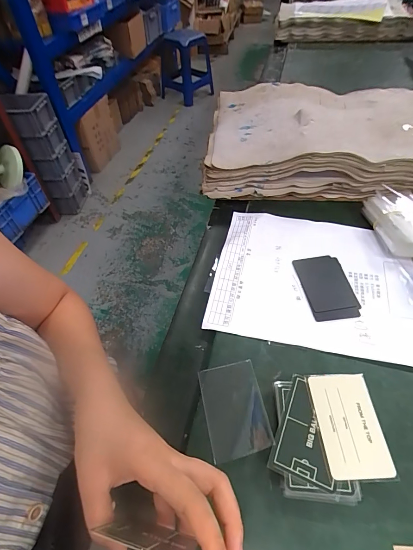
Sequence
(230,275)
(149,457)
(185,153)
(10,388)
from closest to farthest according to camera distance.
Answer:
(149,457)
(10,388)
(230,275)
(185,153)

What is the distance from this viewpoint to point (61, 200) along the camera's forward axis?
165.3cm

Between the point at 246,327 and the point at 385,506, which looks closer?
the point at 385,506

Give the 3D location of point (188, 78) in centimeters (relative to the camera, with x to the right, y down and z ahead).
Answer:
(-14.4, -158.2, 252.4)

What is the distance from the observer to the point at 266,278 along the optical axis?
40.1 centimetres

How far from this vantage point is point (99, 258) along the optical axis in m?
1.504

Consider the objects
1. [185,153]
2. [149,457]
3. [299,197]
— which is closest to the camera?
[149,457]

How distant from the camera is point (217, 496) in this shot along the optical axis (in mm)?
213

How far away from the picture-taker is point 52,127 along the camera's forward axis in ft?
4.677

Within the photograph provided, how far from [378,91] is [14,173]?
4.544ft

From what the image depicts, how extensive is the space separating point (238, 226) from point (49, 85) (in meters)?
1.485

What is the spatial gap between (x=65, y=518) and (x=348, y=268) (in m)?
0.411

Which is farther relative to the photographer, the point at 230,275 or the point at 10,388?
the point at 230,275

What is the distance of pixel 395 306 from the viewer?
37.0cm

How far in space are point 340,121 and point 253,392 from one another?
45.1cm

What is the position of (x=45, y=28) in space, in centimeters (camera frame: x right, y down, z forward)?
(-70.6, -107.9, 136.3)

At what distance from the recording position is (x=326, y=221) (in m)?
0.458

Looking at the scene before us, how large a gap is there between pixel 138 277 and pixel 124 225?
1.224 feet

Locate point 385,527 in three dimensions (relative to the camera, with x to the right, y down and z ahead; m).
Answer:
(0.141, 0.198, 0.244)

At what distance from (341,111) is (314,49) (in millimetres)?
678

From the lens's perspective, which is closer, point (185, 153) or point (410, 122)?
point (410, 122)

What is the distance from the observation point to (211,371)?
0.326m

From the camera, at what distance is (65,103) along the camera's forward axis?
60.71 inches
